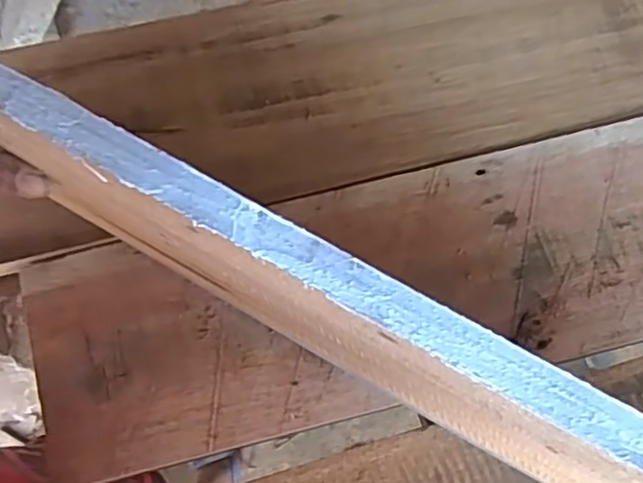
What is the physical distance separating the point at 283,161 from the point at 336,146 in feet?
0.146

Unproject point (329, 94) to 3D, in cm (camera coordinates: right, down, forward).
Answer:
(0.8, -11.9, 56.0)

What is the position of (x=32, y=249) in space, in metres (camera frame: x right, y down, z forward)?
(-0.220, 0.008, 0.526)

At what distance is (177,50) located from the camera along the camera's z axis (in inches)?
22.61

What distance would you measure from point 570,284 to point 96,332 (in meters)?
0.359

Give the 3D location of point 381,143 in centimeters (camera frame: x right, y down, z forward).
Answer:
(5.0, -7.8, 54.3)

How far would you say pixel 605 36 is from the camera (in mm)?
569

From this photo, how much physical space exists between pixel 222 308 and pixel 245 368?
0.051 meters

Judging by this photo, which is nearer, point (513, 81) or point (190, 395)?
point (190, 395)

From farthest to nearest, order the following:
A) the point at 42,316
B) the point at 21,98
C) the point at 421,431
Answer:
the point at 42,316, the point at 421,431, the point at 21,98

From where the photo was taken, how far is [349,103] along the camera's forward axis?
1.829 ft

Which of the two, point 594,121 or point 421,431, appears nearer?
point 421,431

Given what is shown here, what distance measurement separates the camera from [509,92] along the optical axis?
553 mm

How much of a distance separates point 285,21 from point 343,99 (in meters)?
0.088

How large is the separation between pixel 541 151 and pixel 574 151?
0.026 m

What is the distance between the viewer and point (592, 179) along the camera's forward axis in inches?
20.35

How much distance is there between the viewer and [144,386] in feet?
1.586

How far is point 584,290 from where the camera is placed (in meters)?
0.483

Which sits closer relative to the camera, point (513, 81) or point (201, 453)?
point (201, 453)

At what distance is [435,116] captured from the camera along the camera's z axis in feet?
1.807

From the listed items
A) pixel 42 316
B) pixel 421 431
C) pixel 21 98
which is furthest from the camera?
pixel 42 316

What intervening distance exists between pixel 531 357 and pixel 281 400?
0.754 feet

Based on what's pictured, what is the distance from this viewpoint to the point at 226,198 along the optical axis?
1.071ft
